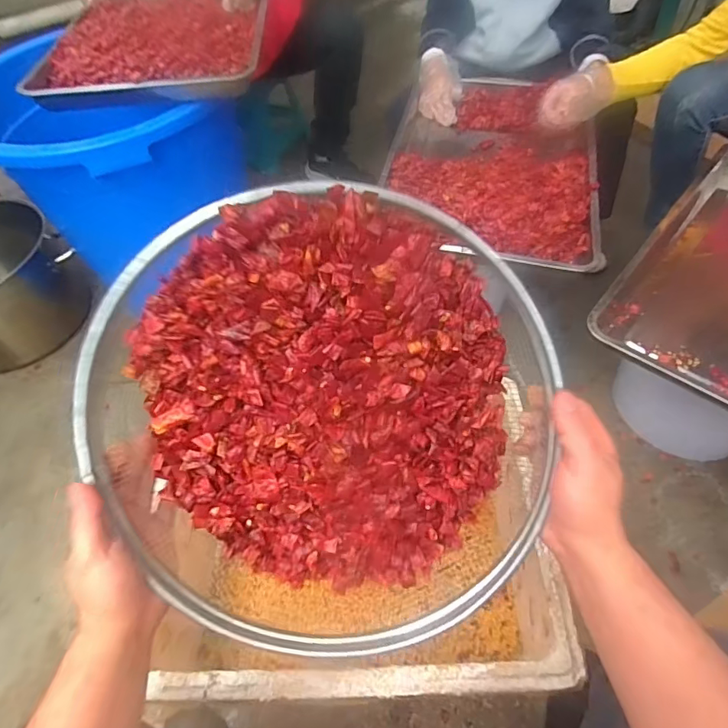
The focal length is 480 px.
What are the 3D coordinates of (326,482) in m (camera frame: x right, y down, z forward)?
(-0.033, 0.104, 0.418)

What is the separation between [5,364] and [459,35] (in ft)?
4.770

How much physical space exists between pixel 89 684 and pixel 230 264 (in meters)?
0.319

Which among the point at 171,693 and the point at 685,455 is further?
the point at 685,455

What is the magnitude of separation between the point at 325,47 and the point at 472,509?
1.360m

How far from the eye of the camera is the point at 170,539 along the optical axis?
2.784 feet

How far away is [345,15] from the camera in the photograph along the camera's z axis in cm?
126.2

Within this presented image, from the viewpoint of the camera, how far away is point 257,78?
135.1 centimetres

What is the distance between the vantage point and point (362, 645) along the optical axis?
0.415 meters

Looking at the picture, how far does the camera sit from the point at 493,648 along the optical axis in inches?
28.89

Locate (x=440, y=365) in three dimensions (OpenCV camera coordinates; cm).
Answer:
(6.4, 0.2, 40.1)

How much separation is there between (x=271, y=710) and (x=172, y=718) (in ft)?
0.529

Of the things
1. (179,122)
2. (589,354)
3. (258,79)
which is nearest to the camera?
(179,122)

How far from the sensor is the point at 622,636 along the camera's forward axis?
334 millimetres

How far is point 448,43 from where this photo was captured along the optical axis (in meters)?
1.155

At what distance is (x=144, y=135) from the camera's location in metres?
0.762

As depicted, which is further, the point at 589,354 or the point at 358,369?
the point at 589,354

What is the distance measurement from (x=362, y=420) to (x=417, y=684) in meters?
0.383

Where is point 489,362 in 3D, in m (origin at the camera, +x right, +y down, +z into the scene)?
(0.111, -0.001, 0.418)

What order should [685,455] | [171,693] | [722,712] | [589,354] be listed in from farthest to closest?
[589,354] > [685,455] > [171,693] > [722,712]

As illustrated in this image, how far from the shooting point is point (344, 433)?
40.6cm

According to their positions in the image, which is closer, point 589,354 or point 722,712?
point 722,712

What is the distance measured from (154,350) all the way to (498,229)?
614mm
